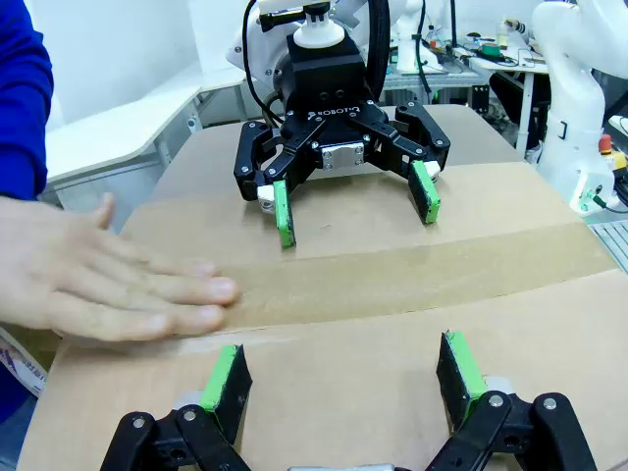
Which is the more distant of point (375, 298) and point (321, 349)? Answer: Point (375, 298), it's more distant.
Where along the depth axis is point (169, 358), counting from the camera? Answer: Approximately 163 mm.
Where along the depth axis is point (96, 166), counting from the camera? Answer: About 687 mm.
